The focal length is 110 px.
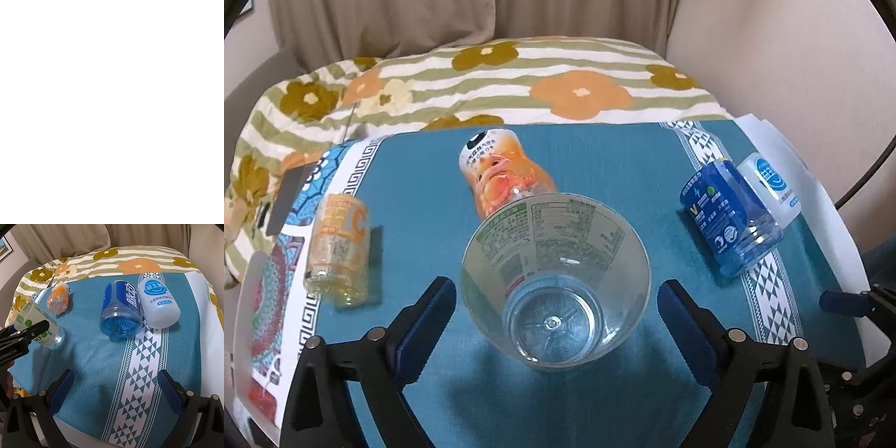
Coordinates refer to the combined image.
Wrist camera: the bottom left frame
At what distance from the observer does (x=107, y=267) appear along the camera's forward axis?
671mm

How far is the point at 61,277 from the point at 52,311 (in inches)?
33.52

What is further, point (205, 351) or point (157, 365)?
point (157, 365)

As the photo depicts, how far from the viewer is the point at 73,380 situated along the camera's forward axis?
0.10 meters

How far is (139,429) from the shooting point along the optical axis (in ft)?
0.36

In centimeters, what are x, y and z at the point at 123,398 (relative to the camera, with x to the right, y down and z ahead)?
(1.6, 9.6, 14.0)

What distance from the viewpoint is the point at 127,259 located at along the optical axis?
2.193 feet

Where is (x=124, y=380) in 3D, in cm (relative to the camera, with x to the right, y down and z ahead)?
(1.9, 6.9, 15.3)

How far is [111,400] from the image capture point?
0.14 m

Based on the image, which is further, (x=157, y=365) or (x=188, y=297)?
(x=188, y=297)

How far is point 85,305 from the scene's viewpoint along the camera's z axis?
0.834 feet

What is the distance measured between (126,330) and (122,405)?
0.384 ft

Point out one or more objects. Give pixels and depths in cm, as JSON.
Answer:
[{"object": "blue cup", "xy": [121, 310], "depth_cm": 14.0}, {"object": "white cup", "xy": [159, 305], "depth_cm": 13.3}]

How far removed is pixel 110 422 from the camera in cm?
12.6

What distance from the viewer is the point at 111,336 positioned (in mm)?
181

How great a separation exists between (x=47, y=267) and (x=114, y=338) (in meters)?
1.53

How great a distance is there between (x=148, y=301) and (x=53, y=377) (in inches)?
8.91

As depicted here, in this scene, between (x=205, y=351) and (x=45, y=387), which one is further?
(x=45, y=387)
